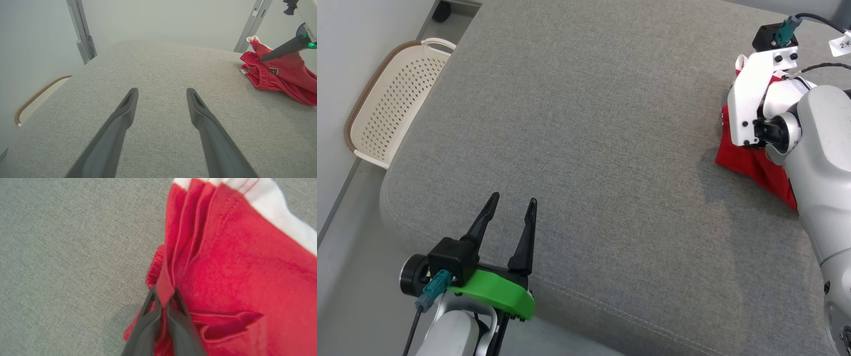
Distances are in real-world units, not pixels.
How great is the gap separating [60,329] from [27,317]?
37 millimetres

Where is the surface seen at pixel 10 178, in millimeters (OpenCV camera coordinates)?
(-154, -93, 177)

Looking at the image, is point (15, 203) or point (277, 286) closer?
point (277, 286)

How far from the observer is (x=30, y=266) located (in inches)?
6.56

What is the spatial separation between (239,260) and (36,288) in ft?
0.632

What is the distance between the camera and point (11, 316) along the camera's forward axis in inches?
6.57

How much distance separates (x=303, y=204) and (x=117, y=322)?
0.203 meters

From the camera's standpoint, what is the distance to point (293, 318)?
0.483 feet

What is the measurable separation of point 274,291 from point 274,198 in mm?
86

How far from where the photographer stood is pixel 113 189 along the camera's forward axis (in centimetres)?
16.6

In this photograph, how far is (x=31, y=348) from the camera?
16.4 cm

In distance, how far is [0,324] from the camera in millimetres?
168

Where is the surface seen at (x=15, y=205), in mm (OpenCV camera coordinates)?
(-145, -63, 173)

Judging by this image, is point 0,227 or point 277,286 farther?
point 0,227

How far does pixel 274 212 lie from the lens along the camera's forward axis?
16.0 centimetres

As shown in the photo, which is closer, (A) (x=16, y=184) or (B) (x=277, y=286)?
(B) (x=277, y=286)

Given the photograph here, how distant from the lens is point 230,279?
0.154 m

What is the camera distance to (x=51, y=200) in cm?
17.0

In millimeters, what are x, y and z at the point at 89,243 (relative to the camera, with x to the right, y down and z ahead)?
(-65, -22, 163)

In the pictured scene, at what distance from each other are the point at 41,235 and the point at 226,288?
182mm
